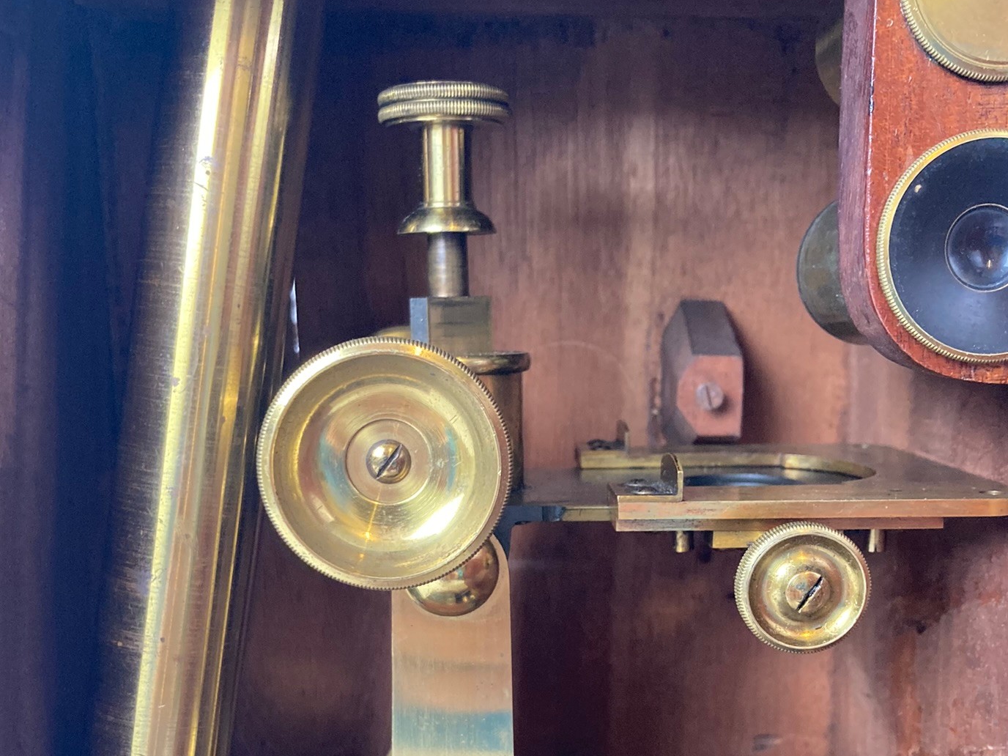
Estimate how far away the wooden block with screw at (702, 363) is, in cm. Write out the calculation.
Edges: (702, 300), (702, 440)
Actual size ≈ 3.6 cm
Size in pixels = 440 − 300 = 140 px
Focal length ≈ 1210 px
Depth = focal length × actual size / size in pixels = 1210 × 3.6 / 140 = 31.1 cm
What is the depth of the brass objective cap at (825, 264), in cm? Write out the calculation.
Edges: (832, 201), (863, 343)
Actual size ≈ 3.3 cm
Size in pixels = √((863 − 832)² + (343 − 201)²) = 145 px
Depth = focal length × actual size / size in pixels = 1210 × 3.3 / 145 = 27.5 cm
